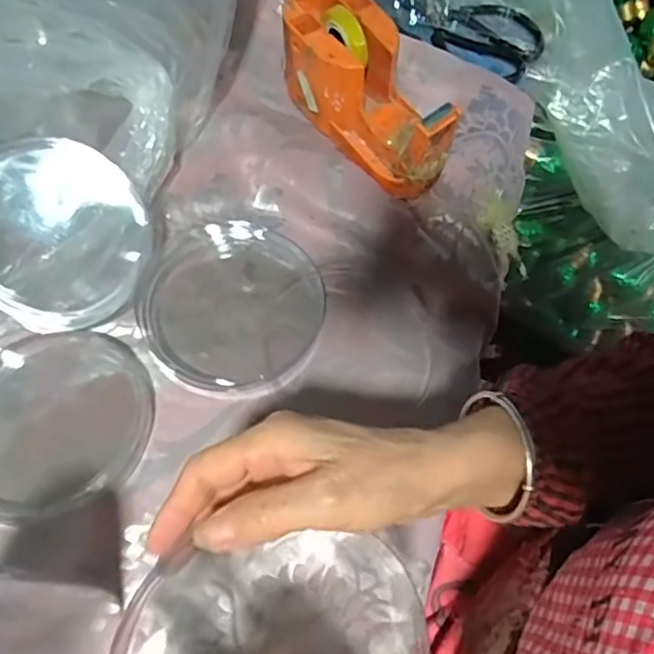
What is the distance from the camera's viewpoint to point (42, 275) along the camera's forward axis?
1.587 ft

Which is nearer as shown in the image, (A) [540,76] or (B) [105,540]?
(B) [105,540]

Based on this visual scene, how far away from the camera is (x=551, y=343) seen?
854 mm

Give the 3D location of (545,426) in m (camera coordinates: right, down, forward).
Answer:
(0.104, 0.047, 0.282)

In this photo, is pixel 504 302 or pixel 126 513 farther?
pixel 504 302

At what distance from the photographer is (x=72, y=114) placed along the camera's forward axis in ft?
1.60

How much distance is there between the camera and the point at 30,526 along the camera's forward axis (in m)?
0.40

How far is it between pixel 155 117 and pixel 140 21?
6.8 cm

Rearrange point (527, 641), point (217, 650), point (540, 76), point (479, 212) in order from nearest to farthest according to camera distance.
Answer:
point (527, 641), point (217, 650), point (479, 212), point (540, 76)

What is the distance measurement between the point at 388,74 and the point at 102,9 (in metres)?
0.21

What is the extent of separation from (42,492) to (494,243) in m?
0.36

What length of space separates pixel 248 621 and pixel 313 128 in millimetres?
383

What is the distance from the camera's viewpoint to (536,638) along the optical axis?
30.6 cm

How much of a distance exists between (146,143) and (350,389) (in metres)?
0.24

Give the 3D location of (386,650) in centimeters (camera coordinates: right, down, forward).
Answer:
(3.7, 19.7, 37.4)

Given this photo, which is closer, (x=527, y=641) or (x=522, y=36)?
(x=527, y=641)

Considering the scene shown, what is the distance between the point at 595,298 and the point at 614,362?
0.47 metres

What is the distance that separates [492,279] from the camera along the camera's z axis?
1.486 feet

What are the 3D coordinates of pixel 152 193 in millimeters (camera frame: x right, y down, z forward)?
(-132, -103, 485)

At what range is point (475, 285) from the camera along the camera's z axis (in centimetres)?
45.4

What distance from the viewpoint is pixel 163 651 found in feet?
1.25

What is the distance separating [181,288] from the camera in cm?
48.2

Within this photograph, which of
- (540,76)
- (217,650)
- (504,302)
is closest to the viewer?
(217,650)
